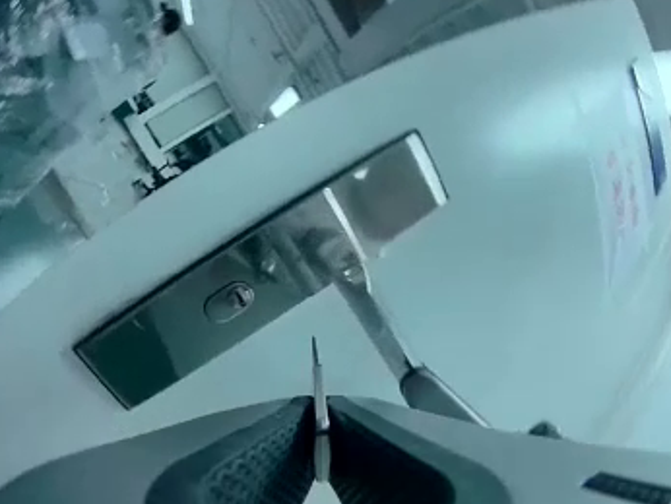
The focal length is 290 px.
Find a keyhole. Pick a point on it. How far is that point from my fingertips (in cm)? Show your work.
Where the fingertips would meet: at (336, 392), depth: about 11.0 cm
Keyhole: at (231, 305), depth: about 21.9 cm
Ahead = object depth - fingertip depth = 21.9 - 11.0 = 10.9 cm
Right of the fingertips: about -7.3 cm
Down from the fingertips: about -1.7 cm
Total distance = sqrt(ahead^2 + right^2 + down^2) = sqrt(10.9^2 + (-7.3)^2 + (-1.7)^2) = 13.2 cm
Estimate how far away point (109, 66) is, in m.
0.592
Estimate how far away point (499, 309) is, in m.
0.320
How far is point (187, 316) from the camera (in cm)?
21.0
